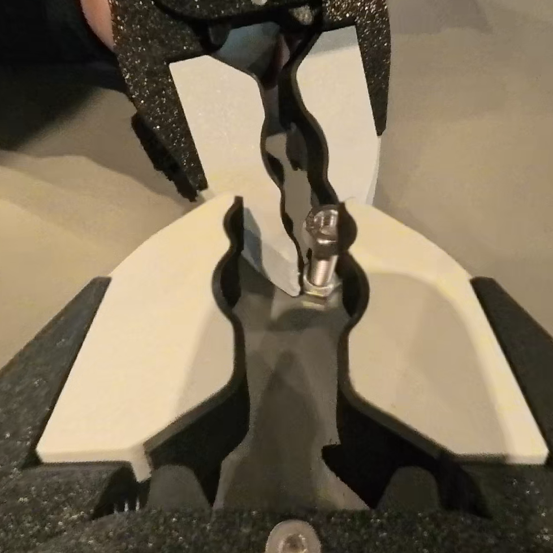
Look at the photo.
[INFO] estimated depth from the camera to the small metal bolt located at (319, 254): 15 centimetres.
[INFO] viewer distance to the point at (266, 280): 19 centimetres.
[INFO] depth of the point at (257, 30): 16 centimetres.
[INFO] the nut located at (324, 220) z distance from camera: 15 centimetres.
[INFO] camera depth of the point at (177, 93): 14 centimetres.
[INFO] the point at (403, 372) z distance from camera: 7 centimetres.
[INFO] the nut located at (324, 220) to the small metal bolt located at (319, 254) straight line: 1 centimetre.
